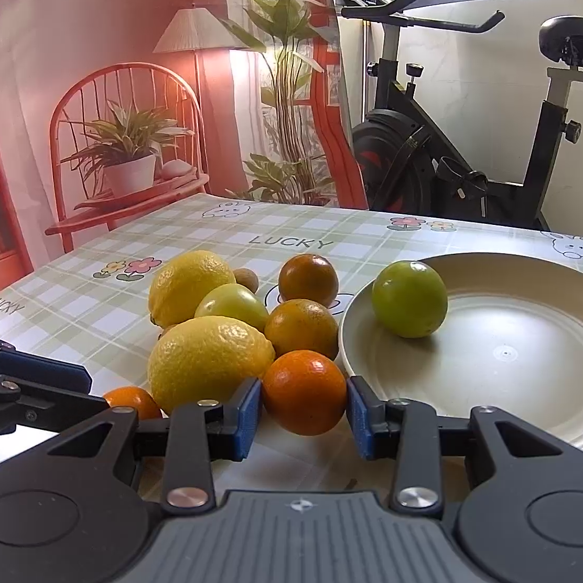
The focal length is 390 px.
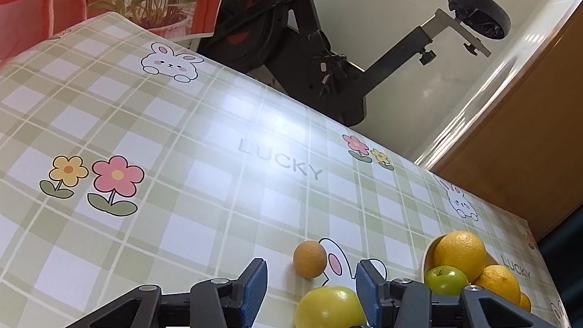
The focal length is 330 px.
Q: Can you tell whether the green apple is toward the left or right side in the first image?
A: right
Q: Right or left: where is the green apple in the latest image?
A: right
